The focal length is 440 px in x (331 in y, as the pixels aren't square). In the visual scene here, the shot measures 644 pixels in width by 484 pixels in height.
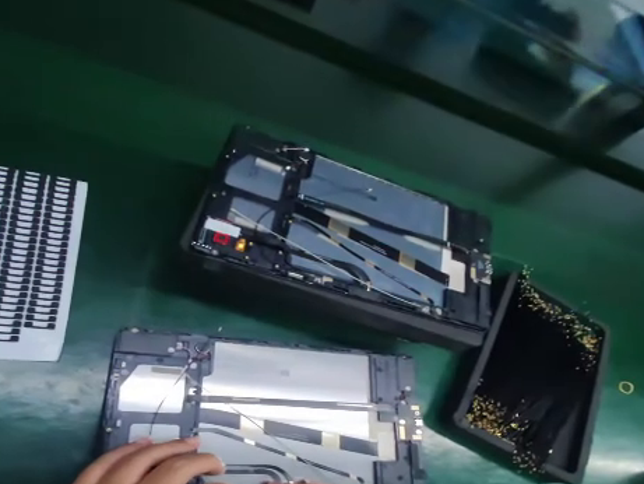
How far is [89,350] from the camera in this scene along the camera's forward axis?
0.915 feet

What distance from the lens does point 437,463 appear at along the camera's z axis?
0.345 m

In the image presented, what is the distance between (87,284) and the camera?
1.019 feet

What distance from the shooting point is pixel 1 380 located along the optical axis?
9.34 inches

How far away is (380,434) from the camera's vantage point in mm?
312

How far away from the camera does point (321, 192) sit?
0.365 m

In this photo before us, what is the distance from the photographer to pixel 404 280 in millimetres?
350

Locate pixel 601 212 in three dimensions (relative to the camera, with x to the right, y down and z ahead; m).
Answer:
(0.449, -0.047, 0.846)

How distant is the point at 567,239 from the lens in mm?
764

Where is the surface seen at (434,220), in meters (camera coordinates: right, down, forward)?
(0.091, -0.018, 0.409)

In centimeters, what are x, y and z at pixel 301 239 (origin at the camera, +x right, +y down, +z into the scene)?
(-1.6, 0.0, 32.6)

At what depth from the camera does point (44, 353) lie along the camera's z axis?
261 millimetres

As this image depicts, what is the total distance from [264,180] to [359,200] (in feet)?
0.260
